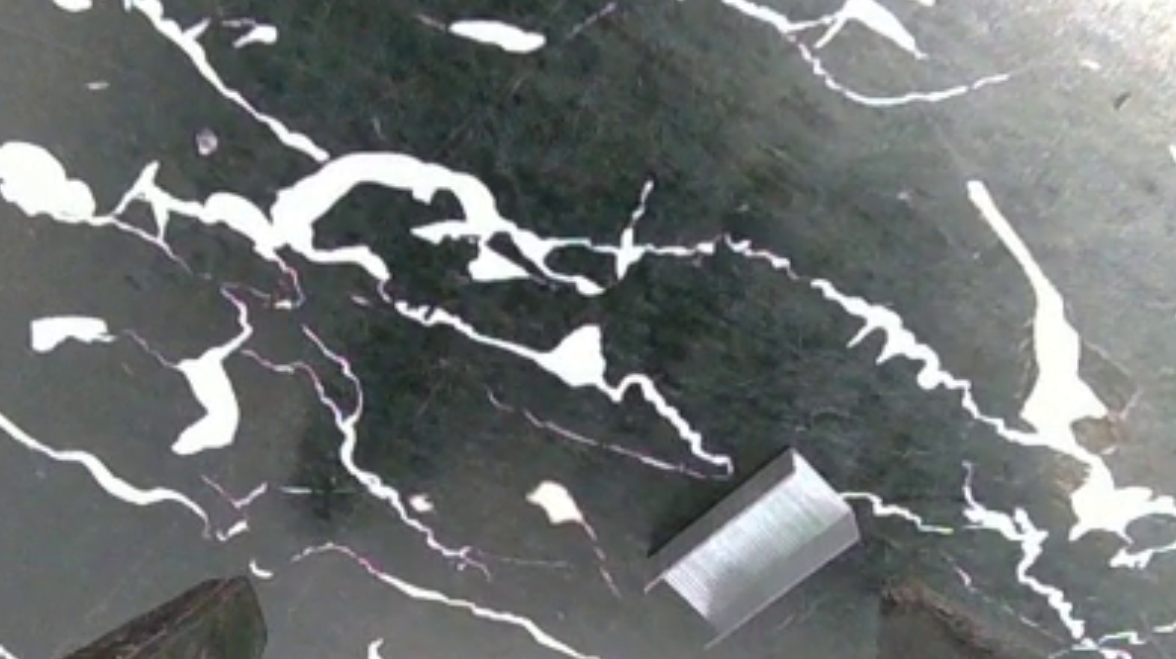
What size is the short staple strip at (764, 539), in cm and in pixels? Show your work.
Physical span ≈ 2.6 cm
Edge pixels: (688, 600), (832, 486)
Span in pixels = √((832 − 688)² + (600 − 486)²) = 184 px
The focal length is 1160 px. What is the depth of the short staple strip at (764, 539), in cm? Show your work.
Distance = focal length × physical span / span in pixels = 1160 × 2.6 / 184 = 16.4 cm
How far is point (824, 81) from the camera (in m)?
0.129
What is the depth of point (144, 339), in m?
0.151
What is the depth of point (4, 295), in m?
0.151
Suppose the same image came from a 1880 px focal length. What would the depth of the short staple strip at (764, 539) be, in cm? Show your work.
Distance = focal length × physical span / span in pixels = 1880 × 2.6 / 184 = 26.6 cm
